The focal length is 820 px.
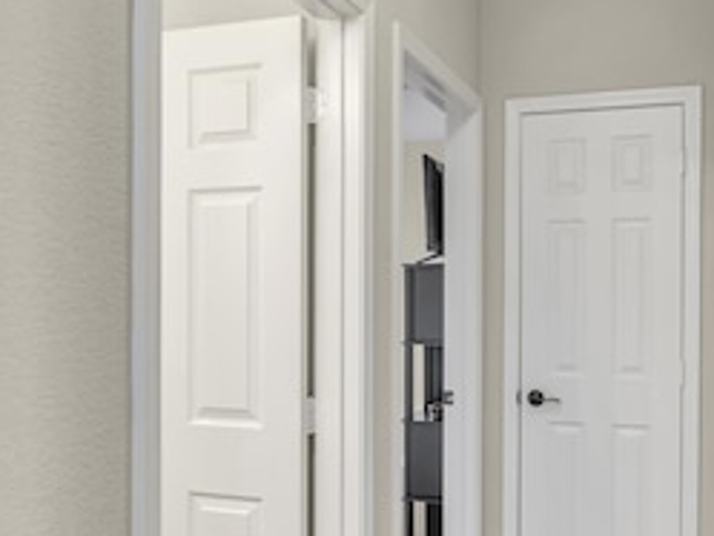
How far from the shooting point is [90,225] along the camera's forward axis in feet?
3.95

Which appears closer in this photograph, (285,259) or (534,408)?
(285,259)

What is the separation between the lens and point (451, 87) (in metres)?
2.91

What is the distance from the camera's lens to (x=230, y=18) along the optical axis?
2295 mm

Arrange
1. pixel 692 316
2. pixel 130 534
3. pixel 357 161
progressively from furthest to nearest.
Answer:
pixel 692 316 > pixel 357 161 > pixel 130 534

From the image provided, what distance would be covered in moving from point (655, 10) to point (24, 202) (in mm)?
2685

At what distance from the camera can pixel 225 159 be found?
2185 mm

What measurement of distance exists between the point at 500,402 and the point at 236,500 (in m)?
1.43

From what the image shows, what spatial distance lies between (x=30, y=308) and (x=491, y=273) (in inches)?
92.8

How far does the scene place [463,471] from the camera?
3197 millimetres

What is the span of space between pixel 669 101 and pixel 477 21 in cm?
82

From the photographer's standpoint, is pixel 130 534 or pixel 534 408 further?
pixel 534 408

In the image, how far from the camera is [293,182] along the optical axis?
6.81ft

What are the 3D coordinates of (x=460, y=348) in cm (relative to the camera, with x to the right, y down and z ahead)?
(43, 32, 321)

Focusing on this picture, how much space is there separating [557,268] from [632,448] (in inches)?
30.0

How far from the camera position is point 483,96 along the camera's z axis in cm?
331

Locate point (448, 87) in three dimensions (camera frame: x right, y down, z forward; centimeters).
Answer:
(34, -64, 290)

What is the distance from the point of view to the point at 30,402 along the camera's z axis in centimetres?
110

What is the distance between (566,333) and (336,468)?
143 centimetres

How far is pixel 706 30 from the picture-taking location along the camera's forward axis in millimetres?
2988

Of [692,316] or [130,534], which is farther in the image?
[692,316]

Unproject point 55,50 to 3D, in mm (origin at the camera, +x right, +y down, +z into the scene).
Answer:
(-390, -287, 1149)

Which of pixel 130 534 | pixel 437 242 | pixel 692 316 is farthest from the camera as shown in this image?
pixel 437 242
